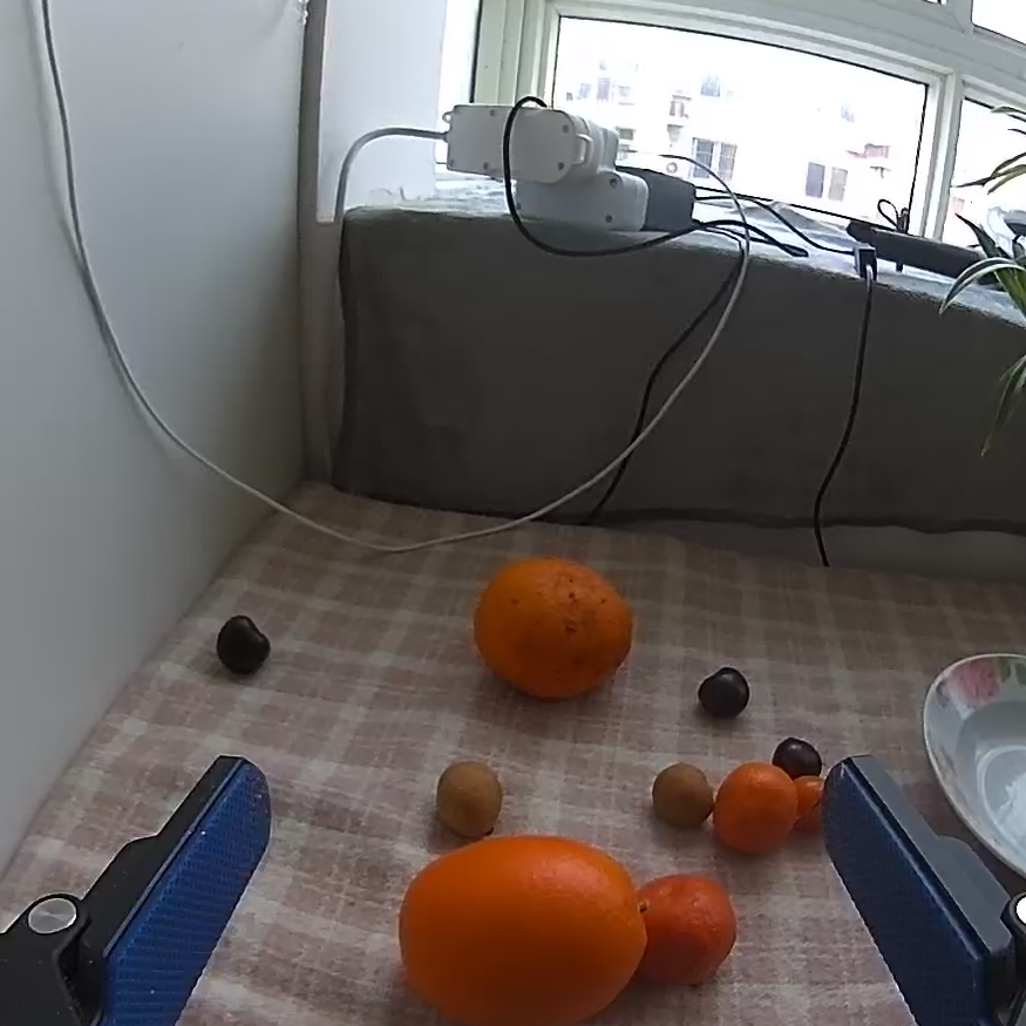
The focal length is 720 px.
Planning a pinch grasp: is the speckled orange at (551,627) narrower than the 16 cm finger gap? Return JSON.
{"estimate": true}
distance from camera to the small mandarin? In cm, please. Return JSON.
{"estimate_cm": 20.8}
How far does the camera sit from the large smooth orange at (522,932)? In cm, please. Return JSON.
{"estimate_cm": 17.8}
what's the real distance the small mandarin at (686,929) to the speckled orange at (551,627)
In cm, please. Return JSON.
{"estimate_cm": 14.9}
